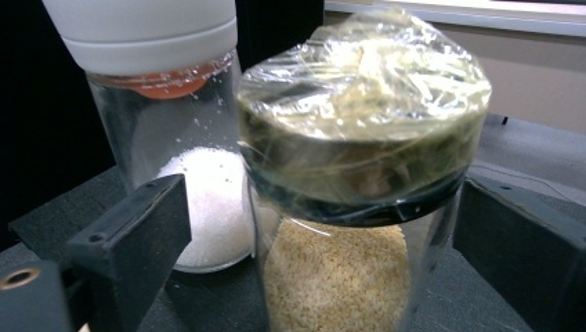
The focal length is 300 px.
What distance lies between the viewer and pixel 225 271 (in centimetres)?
15.1

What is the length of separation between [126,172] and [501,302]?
0.561 feet

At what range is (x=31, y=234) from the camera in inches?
6.87

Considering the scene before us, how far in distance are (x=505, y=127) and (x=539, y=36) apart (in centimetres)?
88.8

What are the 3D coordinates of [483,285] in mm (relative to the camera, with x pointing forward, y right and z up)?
(140, 90, -56)

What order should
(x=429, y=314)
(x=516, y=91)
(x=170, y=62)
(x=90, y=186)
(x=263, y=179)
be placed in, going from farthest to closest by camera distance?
1. (x=516, y=91)
2. (x=90, y=186)
3. (x=429, y=314)
4. (x=170, y=62)
5. (x=263, y=179)

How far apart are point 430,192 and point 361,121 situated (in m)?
0.020

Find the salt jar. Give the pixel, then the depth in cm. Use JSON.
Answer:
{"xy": [184, 137], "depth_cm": 10.6}

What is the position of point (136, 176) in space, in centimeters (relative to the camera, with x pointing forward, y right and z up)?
(11.8, -6.2, -0.4)

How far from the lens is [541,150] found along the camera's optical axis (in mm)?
1663

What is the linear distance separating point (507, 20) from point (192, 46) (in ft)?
4.723

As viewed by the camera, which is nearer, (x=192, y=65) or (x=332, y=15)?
(x=192, y=65)

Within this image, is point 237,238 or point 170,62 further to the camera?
point 237,238

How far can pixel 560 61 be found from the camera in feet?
3.630

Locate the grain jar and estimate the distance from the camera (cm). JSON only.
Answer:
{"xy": [358, 201], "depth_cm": 5.5}

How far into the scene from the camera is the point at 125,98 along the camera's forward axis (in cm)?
9.7

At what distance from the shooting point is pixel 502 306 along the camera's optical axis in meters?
0.132

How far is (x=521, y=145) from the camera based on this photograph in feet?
5.583

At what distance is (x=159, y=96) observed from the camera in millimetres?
96
